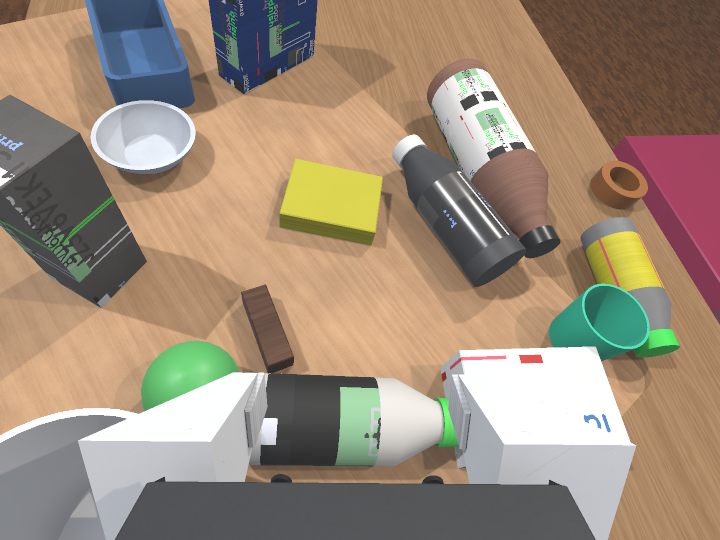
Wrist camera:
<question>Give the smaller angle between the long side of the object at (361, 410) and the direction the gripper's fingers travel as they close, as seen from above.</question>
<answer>~1°</answer>
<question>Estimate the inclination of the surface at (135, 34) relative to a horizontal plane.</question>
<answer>~0°</answer>
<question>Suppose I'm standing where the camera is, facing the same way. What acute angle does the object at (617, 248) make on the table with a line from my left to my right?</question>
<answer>~86°</answer>
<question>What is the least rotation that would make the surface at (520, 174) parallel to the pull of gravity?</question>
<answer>~59°</answer>
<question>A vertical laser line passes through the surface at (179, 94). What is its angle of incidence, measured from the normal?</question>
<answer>~90°</answer>
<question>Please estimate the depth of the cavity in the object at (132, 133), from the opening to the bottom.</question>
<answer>~2.1 centimeters</answer>
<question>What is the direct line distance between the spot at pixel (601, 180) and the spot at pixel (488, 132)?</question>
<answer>~14.8 centimeters</answer>
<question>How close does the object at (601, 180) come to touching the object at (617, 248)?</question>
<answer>~5.0 centimeters</answer>
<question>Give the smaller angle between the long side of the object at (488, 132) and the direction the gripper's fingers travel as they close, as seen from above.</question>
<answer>~75°</answer>
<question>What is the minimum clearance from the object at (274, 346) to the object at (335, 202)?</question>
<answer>~6.4 centimeters</answer>
